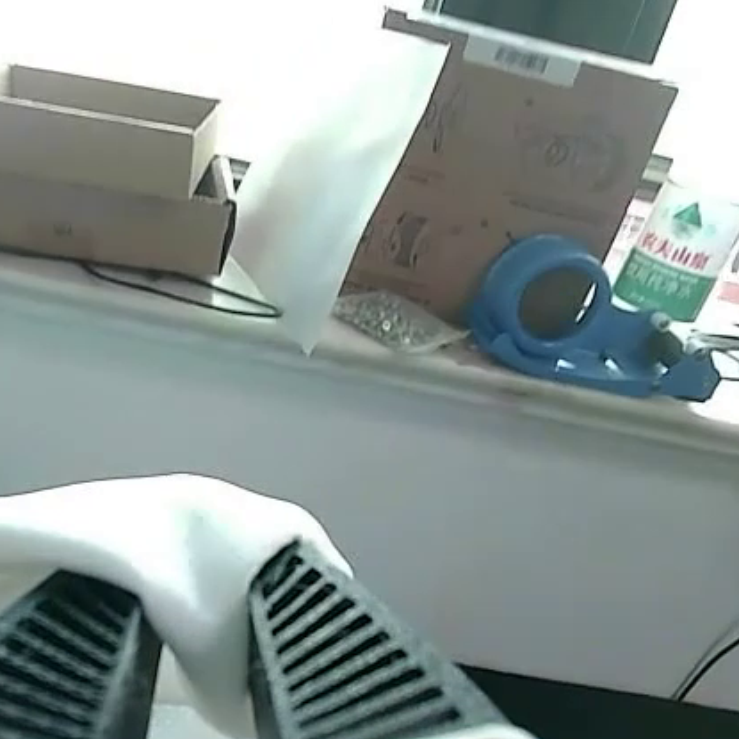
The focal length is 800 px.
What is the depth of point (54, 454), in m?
0.569
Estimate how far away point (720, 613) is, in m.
0.629
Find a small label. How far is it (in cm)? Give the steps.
Location: (520, 61)
Endpoints: (465, 46), (575, 74)
Size in the image = √((575 - 465)² + (74 - 46)²) = 114 px
Real size ≈ 6.9 cm
Distance = focal length · real size / size in the image = 800 · 6.9 / 114 = 48.4 cm
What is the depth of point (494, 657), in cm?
65.2
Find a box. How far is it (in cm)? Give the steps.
Location: (536, 132)
Endpoints: (471, 299), (534, 40)
Size in the image = √((534 - 471)² + (299 - 40)²) = 267 px
Real size ≈ 16.3 cm
Distance = focal length · real size / size in the image = 800 · 16.3 / 267 = 48.8 cm
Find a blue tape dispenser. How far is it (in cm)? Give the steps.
Location: (624, 351)
Endpoints: (491, 264), (649, 395)
Size in the image = √((649 - 491)² + (395 - 264)²) = 205 px
Real size ≈ 13.9 cm
Distance = focal length · real size / size in the image = 800 · 13.9 / 205 = 54.2 cm
